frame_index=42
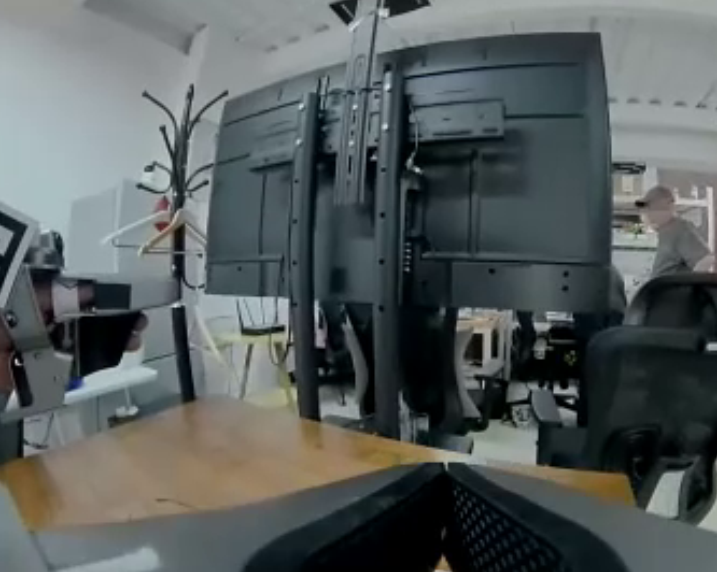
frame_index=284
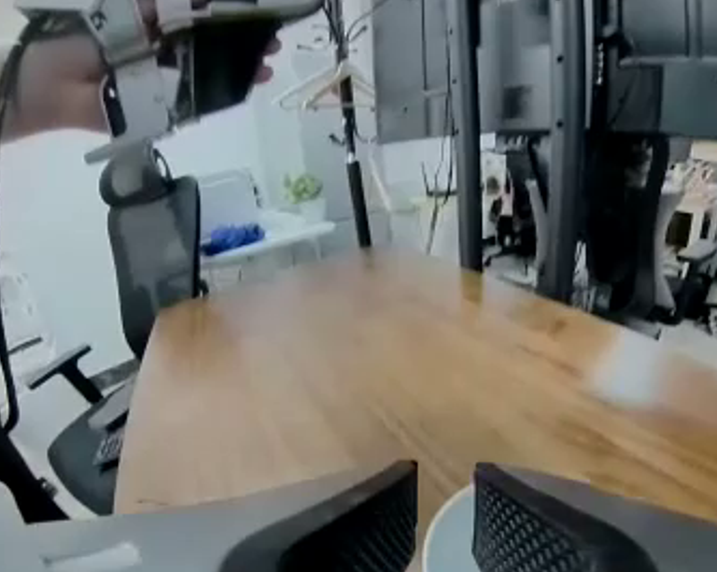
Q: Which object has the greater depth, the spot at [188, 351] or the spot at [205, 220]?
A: The spot at [205, 220].
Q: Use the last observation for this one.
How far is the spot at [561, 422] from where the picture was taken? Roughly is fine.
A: 223 millimeters.
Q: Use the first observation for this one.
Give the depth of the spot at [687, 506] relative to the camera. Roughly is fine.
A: 411 millimeters.
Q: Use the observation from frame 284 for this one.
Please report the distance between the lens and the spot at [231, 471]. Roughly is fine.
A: 260 millimeters.
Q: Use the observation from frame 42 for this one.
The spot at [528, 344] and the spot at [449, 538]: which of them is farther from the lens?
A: The spot at [528, 344].
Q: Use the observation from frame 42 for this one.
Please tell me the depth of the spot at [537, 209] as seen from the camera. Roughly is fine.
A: 558 millimeters.
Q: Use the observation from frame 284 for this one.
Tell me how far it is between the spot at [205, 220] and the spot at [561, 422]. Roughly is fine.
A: 1123 millimeters.
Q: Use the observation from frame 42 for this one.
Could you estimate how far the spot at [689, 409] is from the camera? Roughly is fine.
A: 427 millimeters.
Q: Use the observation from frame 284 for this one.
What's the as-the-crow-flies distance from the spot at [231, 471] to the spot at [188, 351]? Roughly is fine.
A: 282 millimeters.
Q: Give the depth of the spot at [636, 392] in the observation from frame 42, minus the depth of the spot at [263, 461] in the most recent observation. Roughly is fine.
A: 206 millimeters.
